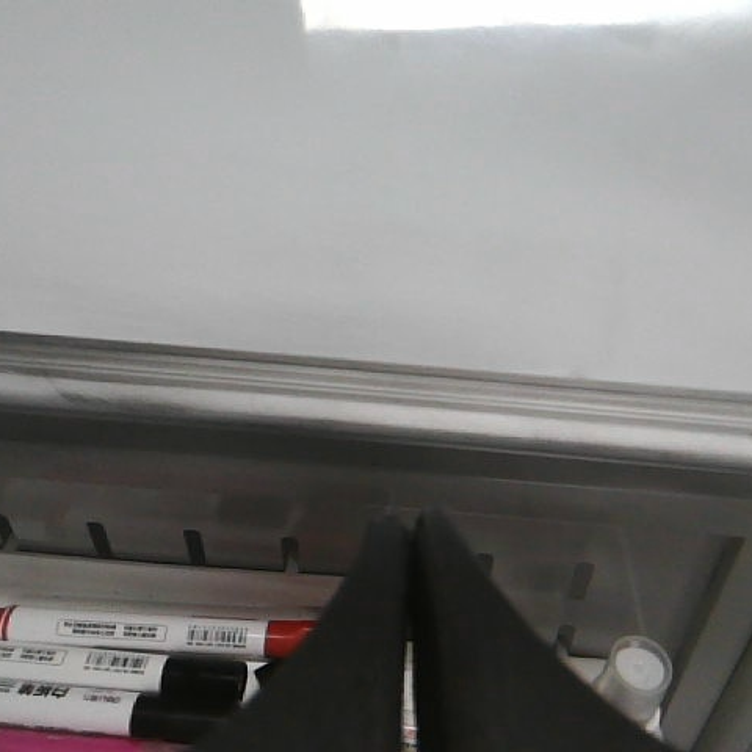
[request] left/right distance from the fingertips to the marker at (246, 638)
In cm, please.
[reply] 6.7 cm to the left
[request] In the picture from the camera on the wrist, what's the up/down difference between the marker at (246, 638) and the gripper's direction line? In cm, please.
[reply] 14.5 cm down
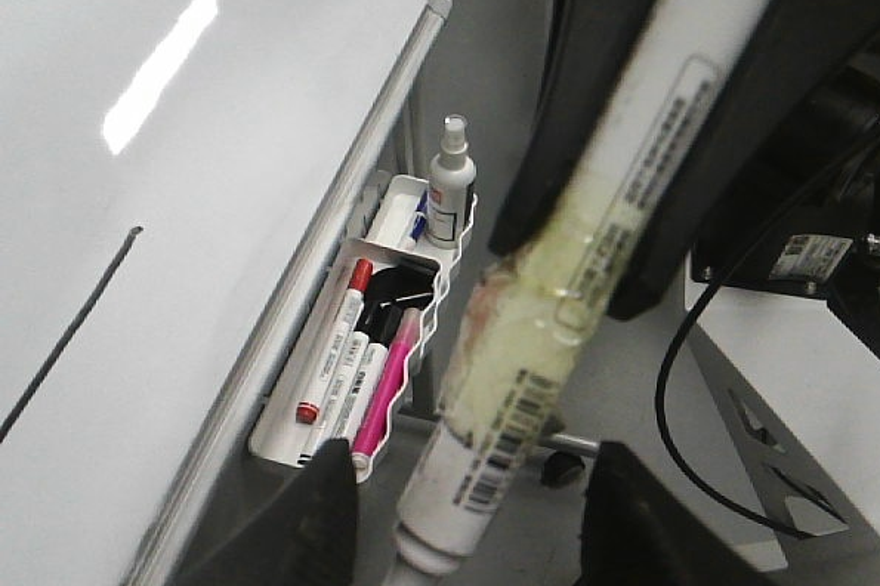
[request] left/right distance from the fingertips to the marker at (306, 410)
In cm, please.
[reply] 11.2 cm to the left
